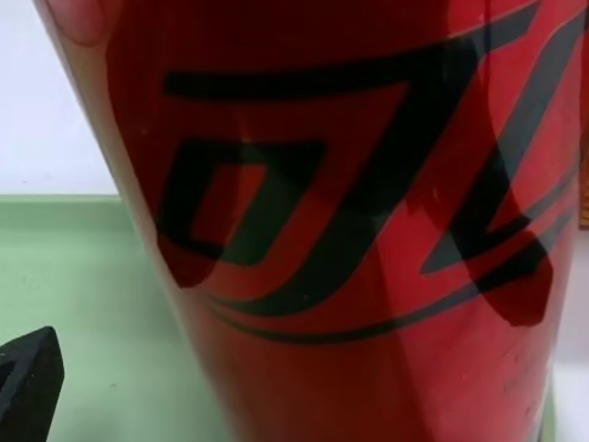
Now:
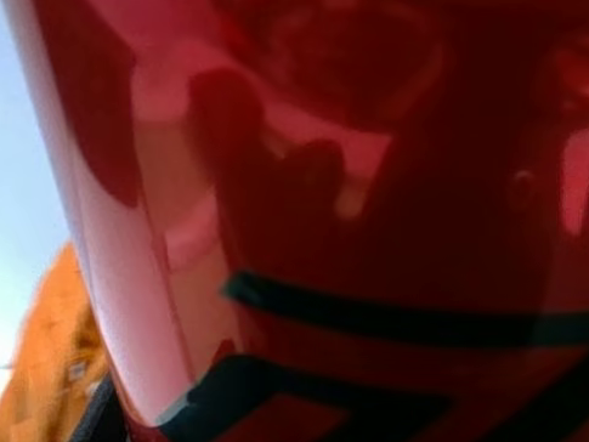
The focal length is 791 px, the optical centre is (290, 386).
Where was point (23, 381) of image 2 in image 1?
out of view
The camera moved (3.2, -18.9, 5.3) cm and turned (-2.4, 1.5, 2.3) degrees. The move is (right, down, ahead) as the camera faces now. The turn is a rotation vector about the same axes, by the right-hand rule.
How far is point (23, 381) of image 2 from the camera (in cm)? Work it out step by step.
Match in image 1: out of view, so can't triangulate
Depth by eye ≈ 15.2 cm
